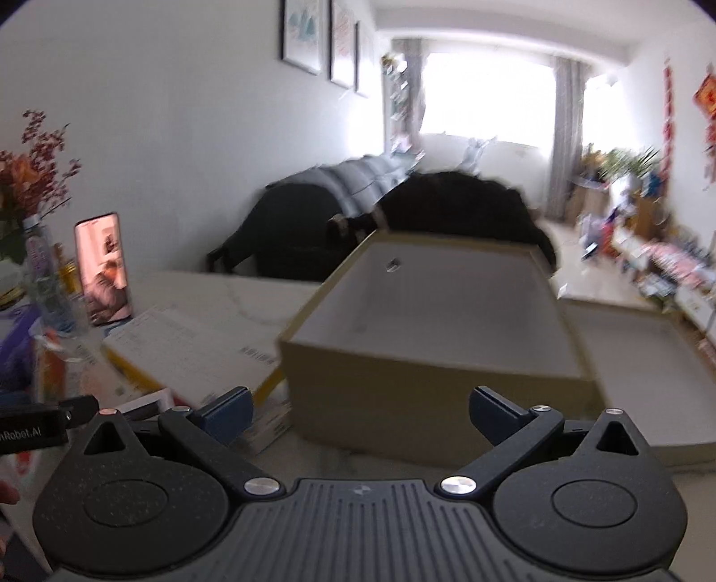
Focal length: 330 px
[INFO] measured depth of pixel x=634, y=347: 0.391 meters
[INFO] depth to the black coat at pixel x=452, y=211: 0.966 meters
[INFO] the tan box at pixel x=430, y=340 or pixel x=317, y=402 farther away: The tan box at pixel x=430, y=340
